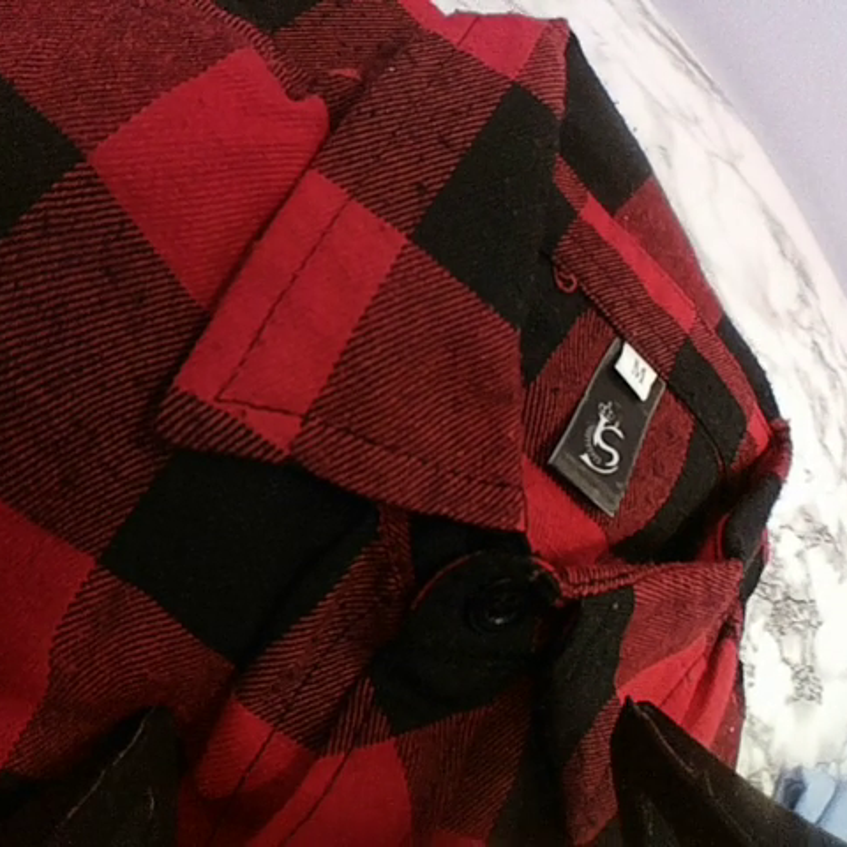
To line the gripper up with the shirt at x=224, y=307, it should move 23 mm to the left and 71 mm up.
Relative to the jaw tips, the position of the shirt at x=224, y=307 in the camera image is higher.
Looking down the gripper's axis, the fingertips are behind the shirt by 14 mm.
